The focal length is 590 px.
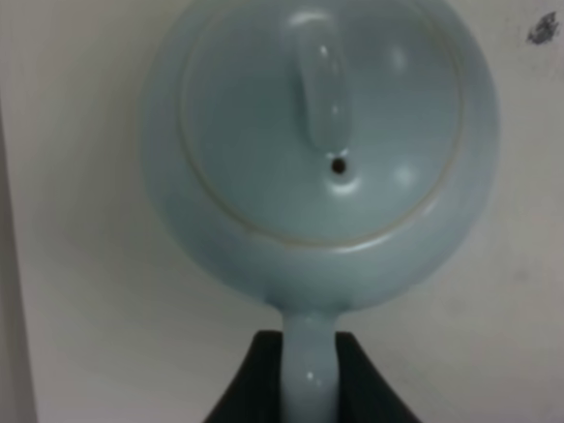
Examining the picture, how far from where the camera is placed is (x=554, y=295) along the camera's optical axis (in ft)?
0.773

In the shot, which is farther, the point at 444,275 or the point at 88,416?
the point at 88,416

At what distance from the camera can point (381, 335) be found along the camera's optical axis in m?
0.261

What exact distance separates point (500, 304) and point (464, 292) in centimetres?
1.4

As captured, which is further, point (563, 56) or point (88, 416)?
point (88, 416)

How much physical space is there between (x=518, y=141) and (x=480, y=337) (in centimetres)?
8.2

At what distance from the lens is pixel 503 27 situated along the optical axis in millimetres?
230

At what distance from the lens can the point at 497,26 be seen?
0.231 meters

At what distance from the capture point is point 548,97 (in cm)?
22.8

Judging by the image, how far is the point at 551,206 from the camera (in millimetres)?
232

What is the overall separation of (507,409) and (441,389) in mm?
27

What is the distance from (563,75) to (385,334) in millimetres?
127

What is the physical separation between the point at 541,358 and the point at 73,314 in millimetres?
226

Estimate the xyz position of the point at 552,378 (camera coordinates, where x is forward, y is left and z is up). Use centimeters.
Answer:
(23.9, -10.9, -6.7)

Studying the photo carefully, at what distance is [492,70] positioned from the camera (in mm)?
234

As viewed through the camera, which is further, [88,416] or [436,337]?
[88,416]

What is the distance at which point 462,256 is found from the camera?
0.246 metres

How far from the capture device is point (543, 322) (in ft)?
0.782

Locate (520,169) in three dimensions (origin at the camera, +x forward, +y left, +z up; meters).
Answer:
(0.234, -0.094, 0.016)

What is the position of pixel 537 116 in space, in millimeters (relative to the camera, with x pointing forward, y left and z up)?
(230, -99, 37)

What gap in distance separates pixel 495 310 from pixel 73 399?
0.224 metres
